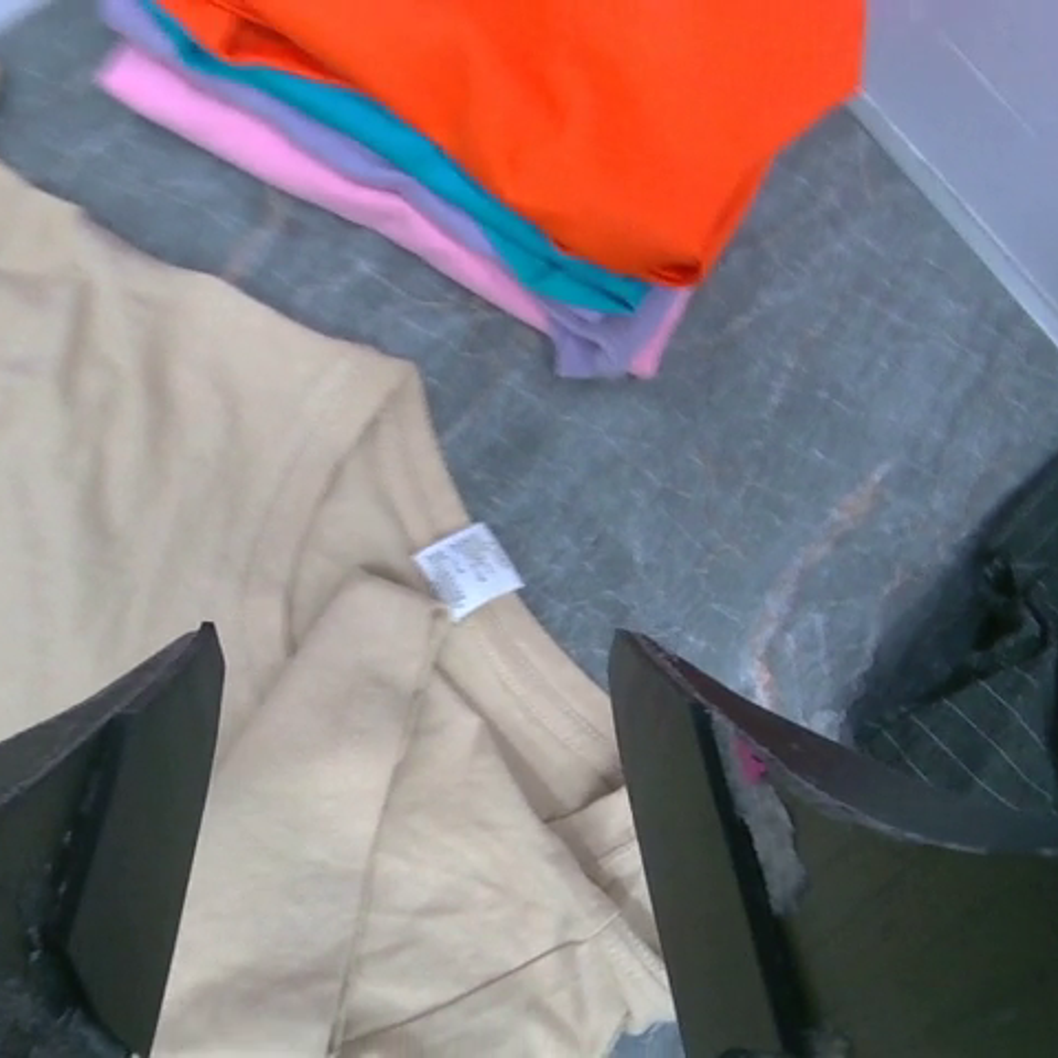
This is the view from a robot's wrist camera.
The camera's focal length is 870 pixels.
Operator: What's the actual width across the white label? Tell me briefly.
Robot: Around 3.0 cm, I'd say.
